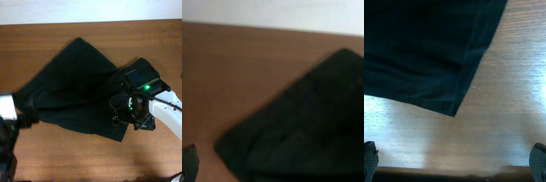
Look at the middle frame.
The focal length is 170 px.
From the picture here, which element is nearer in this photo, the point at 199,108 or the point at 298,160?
the point at 298,160

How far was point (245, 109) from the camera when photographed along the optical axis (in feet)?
1.215

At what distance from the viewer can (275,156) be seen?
304mm

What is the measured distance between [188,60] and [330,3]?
16.93 inches

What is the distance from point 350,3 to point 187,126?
1.736ft

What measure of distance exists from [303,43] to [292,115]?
0.897 ft

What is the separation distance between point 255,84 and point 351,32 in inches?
14.75

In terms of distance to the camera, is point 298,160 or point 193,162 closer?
point 193,162

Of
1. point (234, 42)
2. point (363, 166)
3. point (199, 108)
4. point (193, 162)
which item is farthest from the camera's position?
point (234, 42)

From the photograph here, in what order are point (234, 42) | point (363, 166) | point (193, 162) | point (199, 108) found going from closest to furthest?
1. point (193, 162)
2. point (363, 166)
3. point (199, 108)
4. point (234, 42)

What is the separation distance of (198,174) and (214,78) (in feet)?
0.718

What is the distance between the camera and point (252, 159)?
0.300 m

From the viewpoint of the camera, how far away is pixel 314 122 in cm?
35.5

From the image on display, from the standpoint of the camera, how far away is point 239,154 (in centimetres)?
30.6

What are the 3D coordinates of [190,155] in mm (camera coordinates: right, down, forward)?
(-42, 33, 91)

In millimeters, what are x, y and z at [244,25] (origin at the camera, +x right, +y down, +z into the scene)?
(-91, -215, 568)

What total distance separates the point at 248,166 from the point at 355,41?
0.513 metres

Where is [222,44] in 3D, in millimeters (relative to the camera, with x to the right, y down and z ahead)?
(-147, -136, 517)

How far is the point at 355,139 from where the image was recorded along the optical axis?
1.081ft

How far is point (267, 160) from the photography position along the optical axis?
300 mm

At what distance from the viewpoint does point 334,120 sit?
0.359m

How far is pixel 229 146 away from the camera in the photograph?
0.315 meters

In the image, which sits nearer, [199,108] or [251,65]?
[199,108]
